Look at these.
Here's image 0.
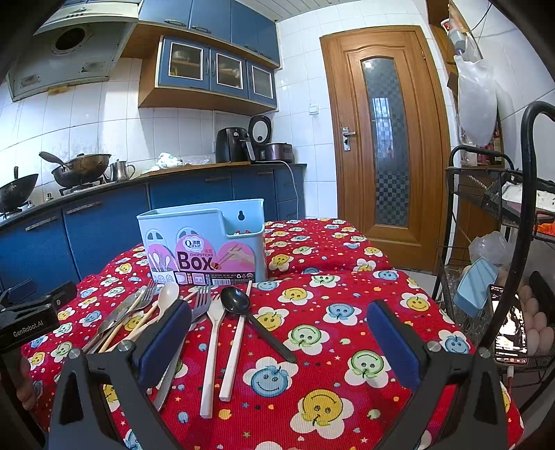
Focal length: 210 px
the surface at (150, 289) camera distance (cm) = 27
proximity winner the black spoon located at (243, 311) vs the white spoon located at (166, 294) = black spoon
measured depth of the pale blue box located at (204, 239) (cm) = 27
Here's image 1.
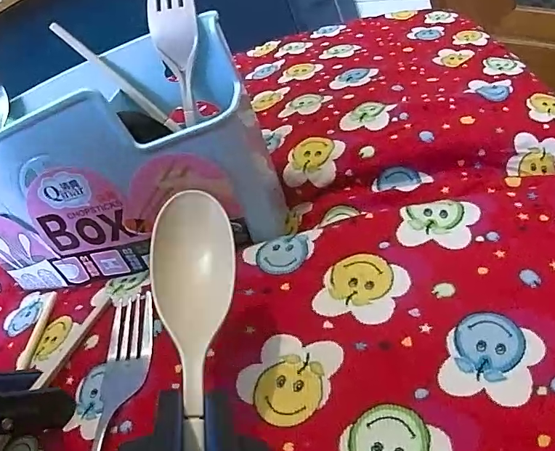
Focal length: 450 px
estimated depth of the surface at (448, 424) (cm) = 12
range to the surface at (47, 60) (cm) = 73
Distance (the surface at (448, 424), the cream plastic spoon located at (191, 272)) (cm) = 10
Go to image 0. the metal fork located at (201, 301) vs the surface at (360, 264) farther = surface at (360, 264)
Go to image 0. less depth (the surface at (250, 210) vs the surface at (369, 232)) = surface at (250, 210)
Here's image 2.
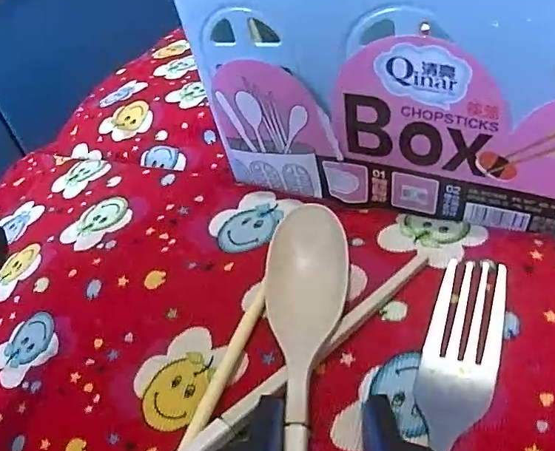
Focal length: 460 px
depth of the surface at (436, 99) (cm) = 14
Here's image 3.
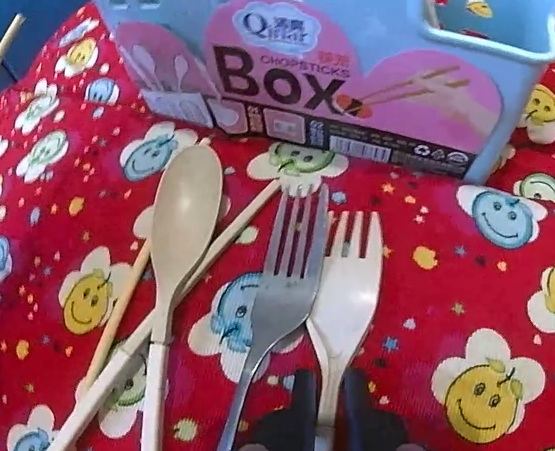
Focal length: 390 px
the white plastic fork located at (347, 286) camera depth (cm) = 13
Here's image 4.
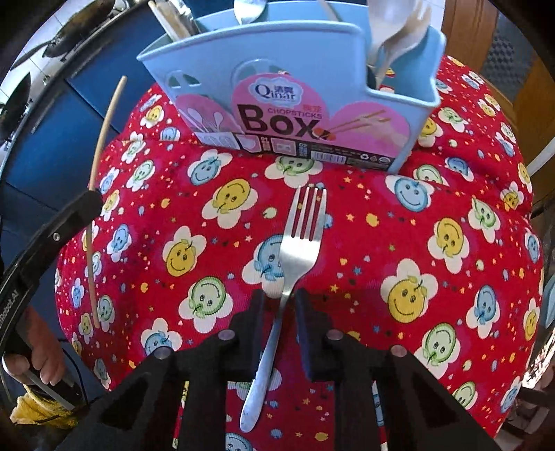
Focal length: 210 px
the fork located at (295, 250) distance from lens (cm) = 13
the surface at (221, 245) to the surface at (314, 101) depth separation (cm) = 5
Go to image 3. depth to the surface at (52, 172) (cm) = 20
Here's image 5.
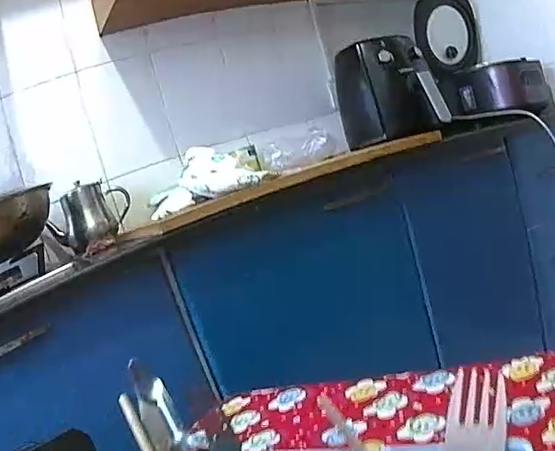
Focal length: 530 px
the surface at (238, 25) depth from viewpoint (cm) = 143
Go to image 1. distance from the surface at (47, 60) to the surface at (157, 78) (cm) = 67
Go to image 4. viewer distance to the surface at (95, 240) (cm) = 18
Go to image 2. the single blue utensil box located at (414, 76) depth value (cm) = 14
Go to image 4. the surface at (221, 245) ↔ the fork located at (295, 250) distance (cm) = 5
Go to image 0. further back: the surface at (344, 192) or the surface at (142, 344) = surface at (344, 192)
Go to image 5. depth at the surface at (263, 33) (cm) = 147
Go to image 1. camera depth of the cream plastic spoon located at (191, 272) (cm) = 14
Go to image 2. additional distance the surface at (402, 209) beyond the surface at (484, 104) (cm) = 5
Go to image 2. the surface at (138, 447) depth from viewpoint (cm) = 13
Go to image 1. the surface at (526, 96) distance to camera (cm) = 26
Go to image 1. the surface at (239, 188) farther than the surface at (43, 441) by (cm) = 5
